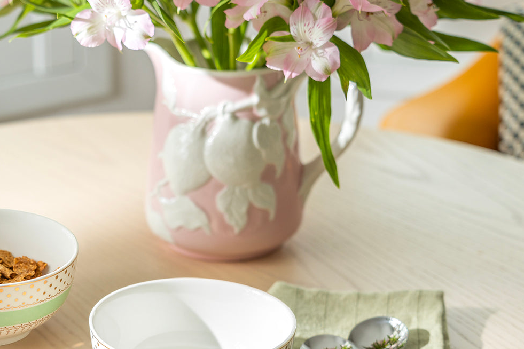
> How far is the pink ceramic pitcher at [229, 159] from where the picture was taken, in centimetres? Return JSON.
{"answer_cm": 91.1}
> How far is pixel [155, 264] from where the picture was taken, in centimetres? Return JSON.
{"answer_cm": 98.1}
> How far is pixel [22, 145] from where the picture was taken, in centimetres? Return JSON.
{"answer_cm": 123.8}
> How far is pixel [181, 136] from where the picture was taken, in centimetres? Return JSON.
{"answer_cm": 92.2}
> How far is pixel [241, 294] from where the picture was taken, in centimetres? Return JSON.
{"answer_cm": 82.9}
